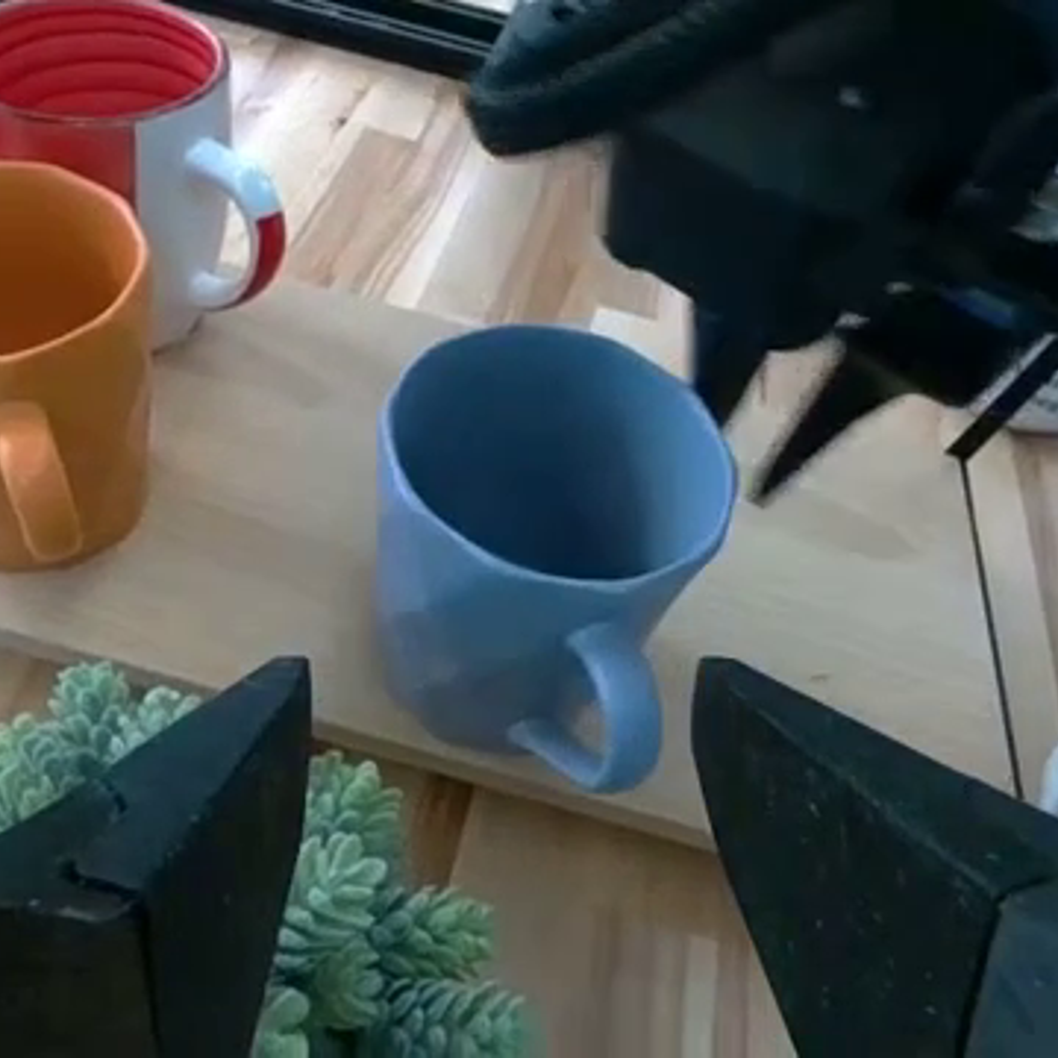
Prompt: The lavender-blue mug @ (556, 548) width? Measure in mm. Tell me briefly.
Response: 74mm or so.

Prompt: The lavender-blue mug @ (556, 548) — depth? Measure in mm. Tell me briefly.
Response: Roughly 294mm from the viewpoint.

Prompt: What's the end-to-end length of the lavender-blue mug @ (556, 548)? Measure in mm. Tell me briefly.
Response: It's 121mm long.

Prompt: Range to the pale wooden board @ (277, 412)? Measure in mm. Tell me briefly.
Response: Looks like 359mm.

